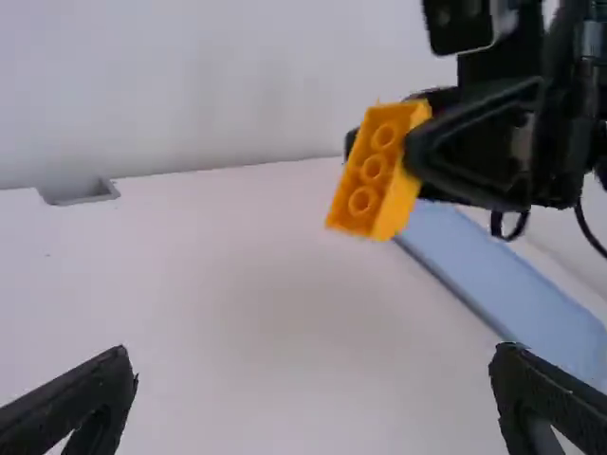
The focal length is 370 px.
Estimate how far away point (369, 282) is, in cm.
45.7
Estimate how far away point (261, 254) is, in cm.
41.2
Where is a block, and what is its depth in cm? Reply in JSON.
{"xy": [372, 175], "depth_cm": 16.5}
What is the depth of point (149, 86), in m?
0.382
